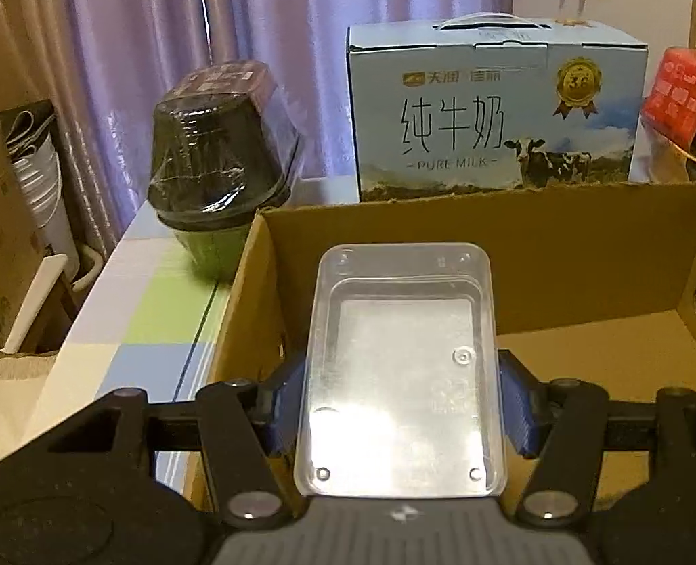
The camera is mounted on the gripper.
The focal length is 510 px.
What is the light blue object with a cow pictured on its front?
It is a box of pure milk with a carrying handle.

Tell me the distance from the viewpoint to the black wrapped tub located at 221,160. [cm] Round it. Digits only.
39

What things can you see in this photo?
I can see a clear container held in a gripper, an open cardboard box, a milk carton box, a dark wrapped tub, a red package, a checked tablecloth and purple curtains.

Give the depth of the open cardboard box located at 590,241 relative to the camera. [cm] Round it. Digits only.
33

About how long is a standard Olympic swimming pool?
50 metres

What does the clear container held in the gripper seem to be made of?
It seems to be made of clear plastic.

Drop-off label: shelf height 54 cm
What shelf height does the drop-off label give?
54 cm

